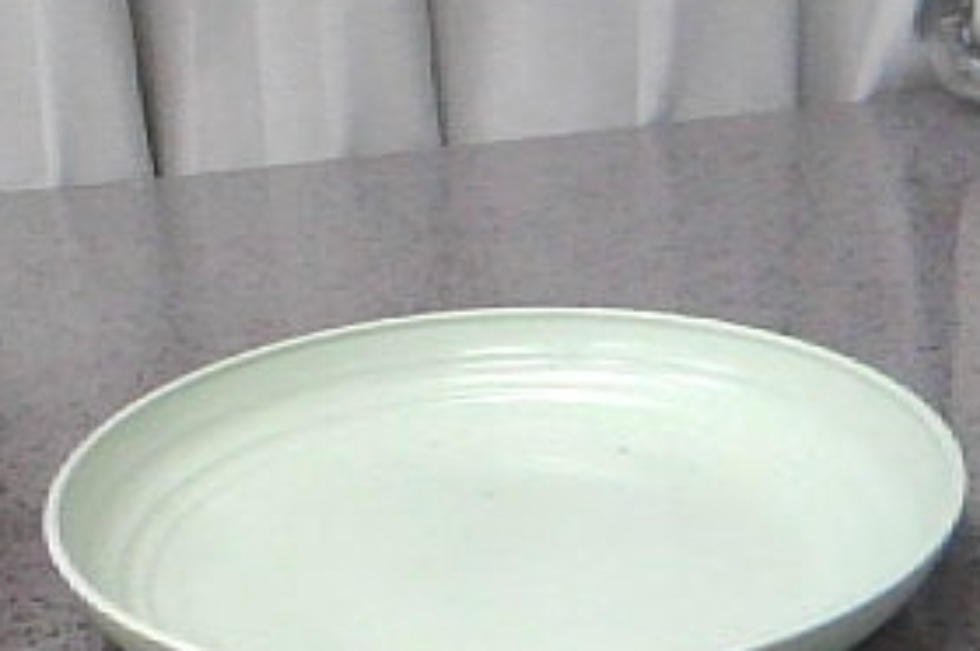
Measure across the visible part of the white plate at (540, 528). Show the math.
Actual size ≈ 18.5 cm
Endpoints: (47, 528), (950, 528)
Size in pixels = 950 − 47 = 903 px
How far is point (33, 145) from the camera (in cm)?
77.1
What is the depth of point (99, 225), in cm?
70.9
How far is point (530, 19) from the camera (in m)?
0.751
